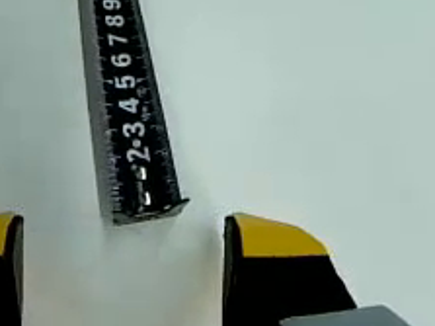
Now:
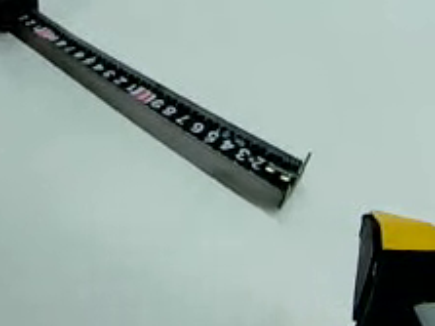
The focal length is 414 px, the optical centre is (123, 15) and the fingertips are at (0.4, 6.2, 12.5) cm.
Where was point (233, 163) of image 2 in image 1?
[109, 132]
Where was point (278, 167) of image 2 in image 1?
[150, 181]
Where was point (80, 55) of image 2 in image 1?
out of view
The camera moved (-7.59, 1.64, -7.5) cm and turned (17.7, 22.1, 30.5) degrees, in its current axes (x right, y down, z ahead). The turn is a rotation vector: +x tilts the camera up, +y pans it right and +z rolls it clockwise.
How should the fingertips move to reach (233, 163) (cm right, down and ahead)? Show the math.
Match in image 1: (109, 132)
Lens distortion: noticeable, but triangulation still works here
With the camera's turn undone = (109, 132) rotated by (-17.7, -22.1, -30.5) degrees = (48, 333)
Disparity in x = 48 - 233 = -185 px
Pixels from centre = 48 - 123 = -75 px
Depth = (focal length * move right - pixels from centre * move ahead) / disparity = (414 * (-7.59) - (-75) * (-7.5)) / (-185) = (-3142.26 - 562.5) / (-185) = -3704.76 / (-185) = 20.0 cm
Right of the camera ~ 5.7 cm
Down from the camera ~ 7.6 cm
From the fingertips = (right, down, depth) - fingertips = (5.7, 7.6, 20.0) - (0.4, 6.2, 12.5) = (5.3, 1.4, 7.5) cm
Between the fingers? no
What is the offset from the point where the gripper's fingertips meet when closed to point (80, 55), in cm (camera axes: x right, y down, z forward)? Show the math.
Match in image 1: out of view, so can't triangulate
Depth ~ 27.5 cm
Right of the camera = (x - centre x) * depth / focal length = (80 - 123) * 27.5 / 414 = -2.9 cm
Down from the camera = (y - centre y) * depth / focal length = (55 - 15) * 27.5 / 414 = 2.7 cm
From the fingertips = (right, down, depth) - fingertips = (-2.9, 2.7, 27.5) - (0.4, 6.2, 12.5) = (-3.3, -3.5, 15.0) cm
Between the fingers? no
